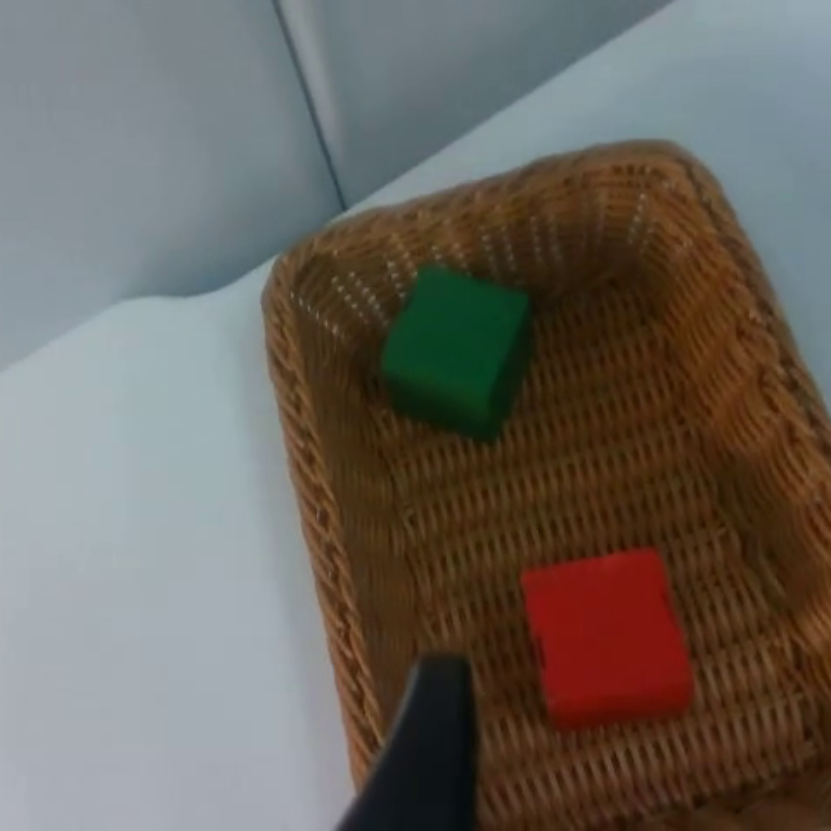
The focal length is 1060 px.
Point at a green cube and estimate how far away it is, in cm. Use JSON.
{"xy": [456, 350], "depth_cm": 42.5}
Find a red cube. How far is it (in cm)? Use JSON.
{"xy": [615, 665], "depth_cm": 36.2}
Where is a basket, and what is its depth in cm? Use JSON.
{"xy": [669, 428], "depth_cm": 45.2}
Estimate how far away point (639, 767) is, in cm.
39.6
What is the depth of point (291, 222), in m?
0.573
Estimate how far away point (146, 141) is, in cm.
47.9
